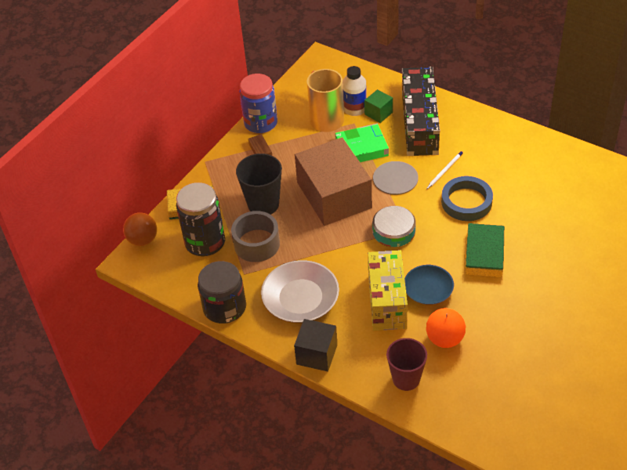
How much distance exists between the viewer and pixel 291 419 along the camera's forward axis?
2.886 meters

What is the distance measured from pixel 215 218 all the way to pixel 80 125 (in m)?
0.426

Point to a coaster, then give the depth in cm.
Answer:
[395,178], 218.3 cm

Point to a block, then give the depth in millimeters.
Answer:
[259,145], 2249 millimeters

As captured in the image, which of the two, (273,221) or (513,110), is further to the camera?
(513,110)

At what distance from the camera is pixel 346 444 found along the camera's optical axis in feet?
9.272

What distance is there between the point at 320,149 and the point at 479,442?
687mm

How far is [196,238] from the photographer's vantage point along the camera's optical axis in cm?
203.1

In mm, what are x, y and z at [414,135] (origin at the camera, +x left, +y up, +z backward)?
(-210, 205, -2184)

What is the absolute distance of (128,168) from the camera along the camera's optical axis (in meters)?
2.450

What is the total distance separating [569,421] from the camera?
70.71 inches

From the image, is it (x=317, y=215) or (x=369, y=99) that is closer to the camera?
(x=317, y=215)

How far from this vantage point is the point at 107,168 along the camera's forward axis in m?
2.377

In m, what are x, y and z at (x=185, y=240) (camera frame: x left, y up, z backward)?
(0.250, -0.010, -2.059)

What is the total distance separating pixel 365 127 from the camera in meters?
2.257

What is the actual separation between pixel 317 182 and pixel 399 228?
18.6 cm

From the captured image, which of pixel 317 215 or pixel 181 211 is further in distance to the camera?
pixel 317 215

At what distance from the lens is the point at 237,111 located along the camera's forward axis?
2.774m

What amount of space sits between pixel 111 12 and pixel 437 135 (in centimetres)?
229.8
